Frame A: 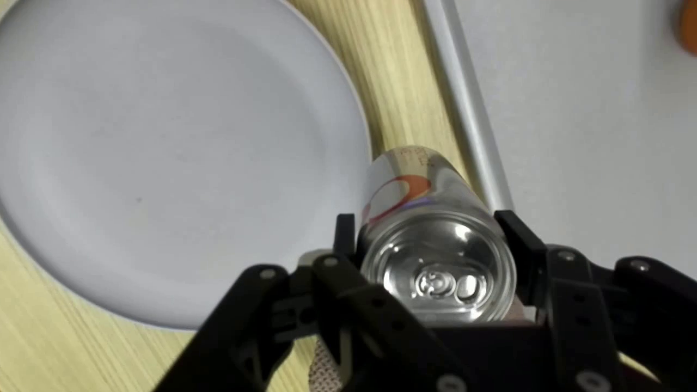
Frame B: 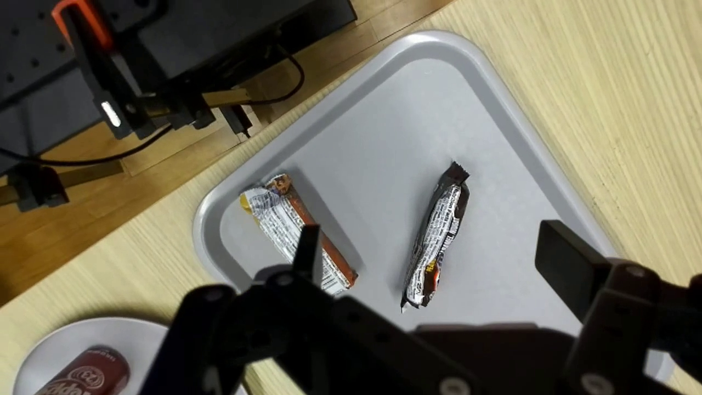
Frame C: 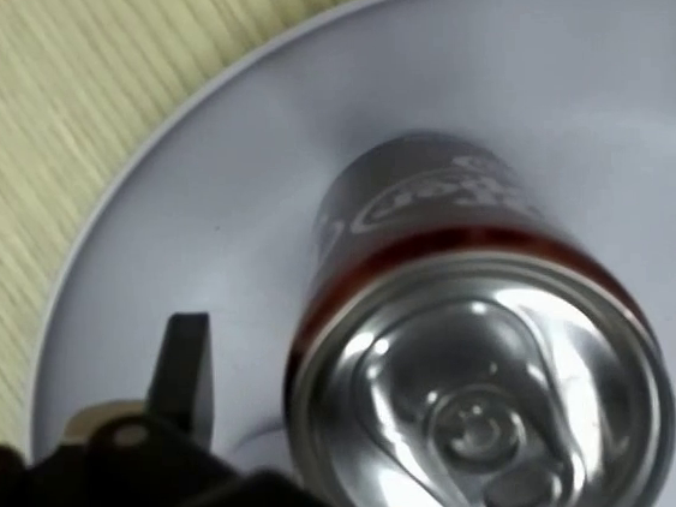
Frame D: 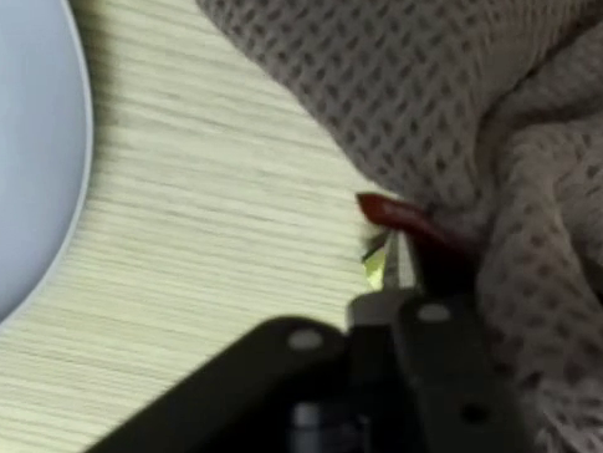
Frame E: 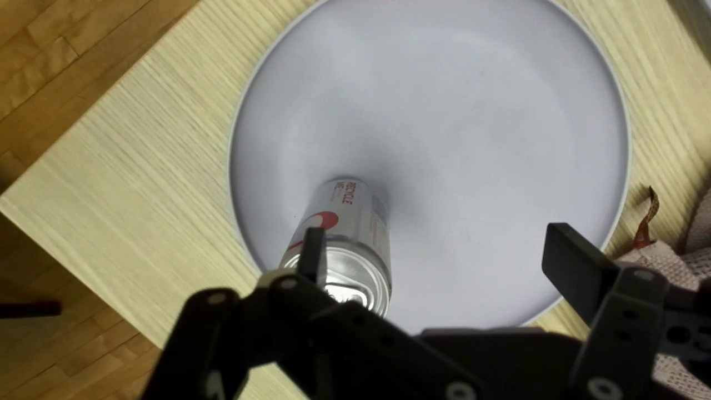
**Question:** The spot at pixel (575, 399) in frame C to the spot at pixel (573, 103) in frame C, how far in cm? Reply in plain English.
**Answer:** As the crow flies, the spot at pixel (575, 399) in frame C to the spot at pixel (573, 103) in frame C is 10.9 cm.

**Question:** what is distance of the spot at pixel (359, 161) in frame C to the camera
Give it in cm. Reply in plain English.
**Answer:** Measured from the camera, the spot at pixel (359, 161) in frame C is 21.3 cm away.

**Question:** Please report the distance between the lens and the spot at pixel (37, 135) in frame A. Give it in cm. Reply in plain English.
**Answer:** Seen from the camera, the spot at pixel (37, 135) in frame A lies at a depth of 26.9 cm.

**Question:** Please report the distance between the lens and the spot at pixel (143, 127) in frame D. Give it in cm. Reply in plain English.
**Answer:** The scene depth at the spot at pixel (143, 127) in frame D is 32.9 cm.

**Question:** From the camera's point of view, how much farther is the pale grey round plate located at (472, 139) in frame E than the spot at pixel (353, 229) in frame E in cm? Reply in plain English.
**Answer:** Behind the spot at pixel (353, 229) in frame E, at a greater camera distance, sits the pale grey round plate located at (472, 139) in frame E, by 7.2 cm.

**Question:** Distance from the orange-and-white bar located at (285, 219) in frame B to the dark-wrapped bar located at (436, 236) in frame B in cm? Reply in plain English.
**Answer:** Measured in 3D, the distance from the dark-wrapped bar located at (436, 236) in frame B to the orange-and-white bar located at (285, 219) in frame B is 13.0 cm.

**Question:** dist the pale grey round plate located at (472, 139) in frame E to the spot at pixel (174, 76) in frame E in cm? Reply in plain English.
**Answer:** Measured point to point, the pale grey round plate located at (472, 139) in frame E and the spot at pixel (174, 76) in frame E are 20.0 cm apart.

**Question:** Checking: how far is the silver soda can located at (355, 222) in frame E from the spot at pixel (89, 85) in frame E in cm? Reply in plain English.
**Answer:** Measured point to point, the silver soda can located at (355, 222) in frame E and the spot at pixel (89, 85) in frame E are 102.6 cm apart.

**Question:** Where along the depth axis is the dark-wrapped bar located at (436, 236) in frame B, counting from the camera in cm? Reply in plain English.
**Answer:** The scene depth at the dark-wrapped bar located at (436, 236) in frame B is 34.4 cm.

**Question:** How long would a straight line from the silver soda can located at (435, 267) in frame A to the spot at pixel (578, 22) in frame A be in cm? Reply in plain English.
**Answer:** The 3D distance between the silver soda can located at (435, 267) in frame A and the spot at pixel (578, 22) in frame A comes to 21.1 cm.

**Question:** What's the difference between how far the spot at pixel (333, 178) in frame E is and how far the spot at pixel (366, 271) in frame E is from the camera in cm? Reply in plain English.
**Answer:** The additional distance from the camera to the spot at pixel (333, 178) in frame E, beyond the spot at pixel (366, 271) in frame E, is 9.5 cm.

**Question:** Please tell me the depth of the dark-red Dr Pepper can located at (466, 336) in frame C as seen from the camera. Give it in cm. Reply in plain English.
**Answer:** The distance from the camera to the dark-red Dr Pepper can located at (466, 336) in frame C comes out to 12.3 cm.

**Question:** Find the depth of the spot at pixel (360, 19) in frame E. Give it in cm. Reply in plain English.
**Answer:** The spot at pixel (360, 19) in frame E sits 24.6 cm from the camera.

